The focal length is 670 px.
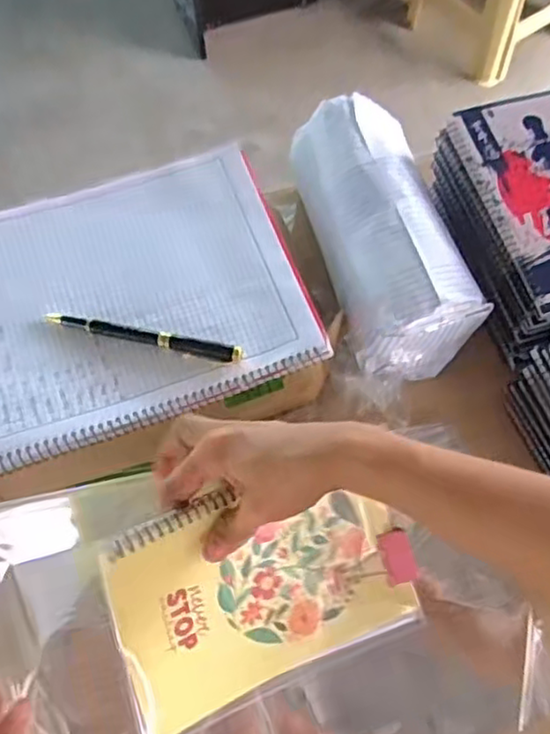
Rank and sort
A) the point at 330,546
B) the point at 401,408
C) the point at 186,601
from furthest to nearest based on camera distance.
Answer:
1. the point at 401,408
2. the point at 330,546
3. the point at 186,601

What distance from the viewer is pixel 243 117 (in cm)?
239.0

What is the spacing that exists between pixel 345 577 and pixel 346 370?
18.7 centimetres

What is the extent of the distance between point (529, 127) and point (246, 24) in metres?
1.96

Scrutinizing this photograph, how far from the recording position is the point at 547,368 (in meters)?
0.50

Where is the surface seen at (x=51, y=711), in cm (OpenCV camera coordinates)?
(-14.7, 22.7, 43.8)

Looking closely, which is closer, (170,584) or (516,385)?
(170,584)

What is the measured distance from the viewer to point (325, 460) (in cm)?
36.9

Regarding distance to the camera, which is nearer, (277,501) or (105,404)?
(277,501)

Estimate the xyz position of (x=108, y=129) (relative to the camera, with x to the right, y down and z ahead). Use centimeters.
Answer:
(-48.8, -70.2, 213.8)

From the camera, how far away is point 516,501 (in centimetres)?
33.8

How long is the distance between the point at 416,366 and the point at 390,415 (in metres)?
0.06

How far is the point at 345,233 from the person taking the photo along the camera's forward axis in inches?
22.13

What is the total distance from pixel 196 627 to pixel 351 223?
337 millimetres

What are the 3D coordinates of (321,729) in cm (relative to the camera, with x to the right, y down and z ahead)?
(3.4, 26.6, 46.9)

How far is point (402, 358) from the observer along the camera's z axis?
0.55 meters

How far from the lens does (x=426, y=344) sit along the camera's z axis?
53.1 centimetres

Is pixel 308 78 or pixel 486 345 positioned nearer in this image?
pixel 486 345

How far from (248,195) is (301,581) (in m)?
0.32

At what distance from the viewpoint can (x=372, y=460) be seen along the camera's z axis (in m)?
0.36

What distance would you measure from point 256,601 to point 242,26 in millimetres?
2230

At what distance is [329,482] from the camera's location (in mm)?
371

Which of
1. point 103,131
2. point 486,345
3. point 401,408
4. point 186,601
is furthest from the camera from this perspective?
point 103,131
